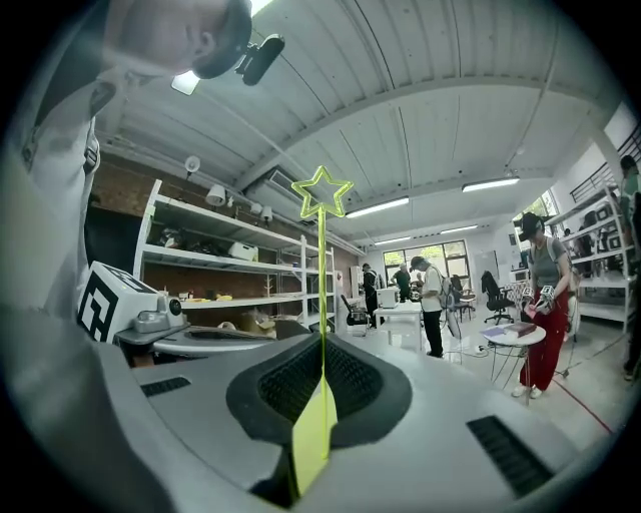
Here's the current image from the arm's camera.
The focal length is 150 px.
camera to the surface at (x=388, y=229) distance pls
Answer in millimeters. Approx. 4752 mm.
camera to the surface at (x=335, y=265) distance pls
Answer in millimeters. Approx. 5012 mm.
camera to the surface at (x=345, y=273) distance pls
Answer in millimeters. Approx. 5560 mm.
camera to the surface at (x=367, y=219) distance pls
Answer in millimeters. Approx. 4188 mm.
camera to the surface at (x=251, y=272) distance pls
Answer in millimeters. Approx. 2326 mm.
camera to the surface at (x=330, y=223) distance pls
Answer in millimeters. Approx. 4396 mm.
